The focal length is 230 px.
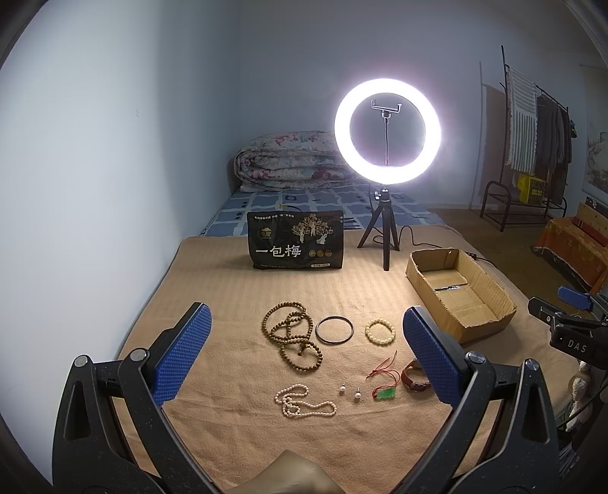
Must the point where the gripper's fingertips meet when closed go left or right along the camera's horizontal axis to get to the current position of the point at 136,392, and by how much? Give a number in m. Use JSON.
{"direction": "left", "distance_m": 0.052}

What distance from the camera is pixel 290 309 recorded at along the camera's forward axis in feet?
1.508

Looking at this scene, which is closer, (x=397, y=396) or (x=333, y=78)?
(x=397, y=396)

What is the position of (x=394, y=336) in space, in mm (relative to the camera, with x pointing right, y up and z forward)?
(163, -175, 378)

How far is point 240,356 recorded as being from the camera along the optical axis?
352 mm

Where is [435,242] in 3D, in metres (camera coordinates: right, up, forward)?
(0.435, -0.010, 0.695)

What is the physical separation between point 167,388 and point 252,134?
177.5cm

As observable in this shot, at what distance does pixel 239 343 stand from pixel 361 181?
1339 mm

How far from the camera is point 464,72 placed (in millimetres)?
1331

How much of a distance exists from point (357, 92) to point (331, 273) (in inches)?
17.13

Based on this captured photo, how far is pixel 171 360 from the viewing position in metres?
0.070

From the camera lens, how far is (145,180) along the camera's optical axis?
480 mm

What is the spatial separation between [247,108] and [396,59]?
1249 mm

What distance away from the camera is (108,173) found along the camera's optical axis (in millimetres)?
336

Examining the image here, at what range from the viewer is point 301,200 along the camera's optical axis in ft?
3.758

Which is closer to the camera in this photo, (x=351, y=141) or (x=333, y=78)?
(x=351, y=141)

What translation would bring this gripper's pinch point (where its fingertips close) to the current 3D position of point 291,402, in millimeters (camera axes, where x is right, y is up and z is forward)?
(-19, -200, 148)

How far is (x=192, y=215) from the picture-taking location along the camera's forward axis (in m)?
0.777

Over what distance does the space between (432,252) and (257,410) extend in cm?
51.3

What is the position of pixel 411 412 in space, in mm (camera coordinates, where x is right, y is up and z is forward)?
(153, -249, 242)

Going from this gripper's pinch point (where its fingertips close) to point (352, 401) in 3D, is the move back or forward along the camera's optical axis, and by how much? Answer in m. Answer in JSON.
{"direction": "forward", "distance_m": 0.147}

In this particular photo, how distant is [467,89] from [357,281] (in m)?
2.190

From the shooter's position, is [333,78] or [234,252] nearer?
[234,252]

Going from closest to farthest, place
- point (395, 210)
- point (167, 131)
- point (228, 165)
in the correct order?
point (167, 131)
point (395, 210)
point (228, 165)

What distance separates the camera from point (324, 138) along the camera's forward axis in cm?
120.9

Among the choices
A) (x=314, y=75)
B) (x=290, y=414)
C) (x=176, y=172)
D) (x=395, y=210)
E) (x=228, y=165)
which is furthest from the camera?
(x=314, y=75)

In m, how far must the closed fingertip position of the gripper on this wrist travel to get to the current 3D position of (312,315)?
0.333
